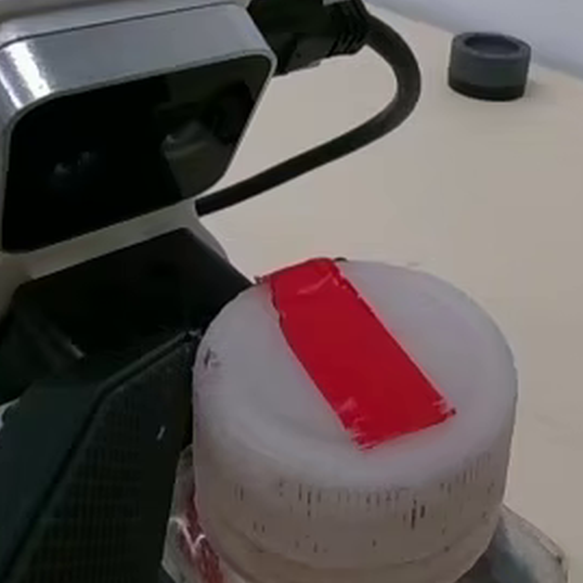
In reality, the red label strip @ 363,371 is 1 cm wide.
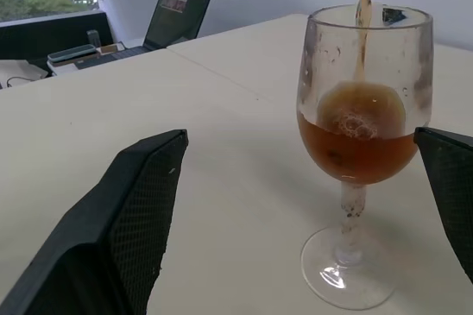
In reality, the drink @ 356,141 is 5 cm wide.
